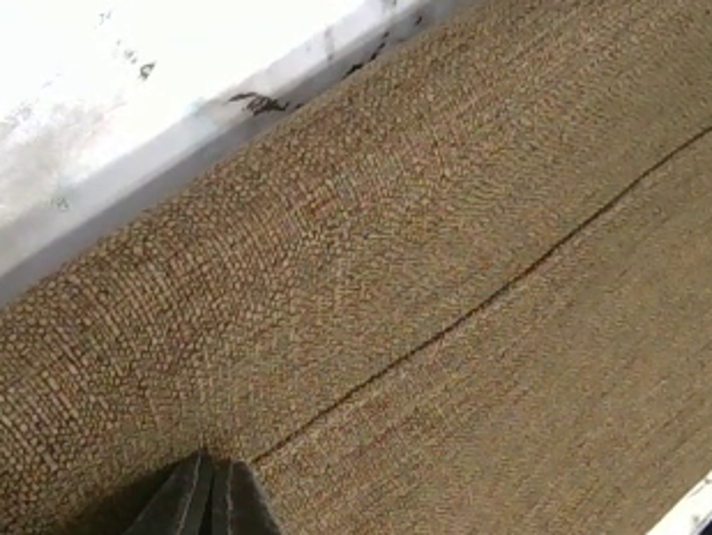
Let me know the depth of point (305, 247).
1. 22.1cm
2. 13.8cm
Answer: 2. 13.8cm
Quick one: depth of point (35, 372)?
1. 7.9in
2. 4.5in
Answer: 2. 4.5in
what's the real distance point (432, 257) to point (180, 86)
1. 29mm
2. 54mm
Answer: 2. 54mm
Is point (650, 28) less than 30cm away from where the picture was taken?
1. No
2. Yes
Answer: 2. Yes
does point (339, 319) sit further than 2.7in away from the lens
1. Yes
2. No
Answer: 1. Yes
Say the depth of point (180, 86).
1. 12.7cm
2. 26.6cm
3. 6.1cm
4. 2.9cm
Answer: 1. 12.7cm
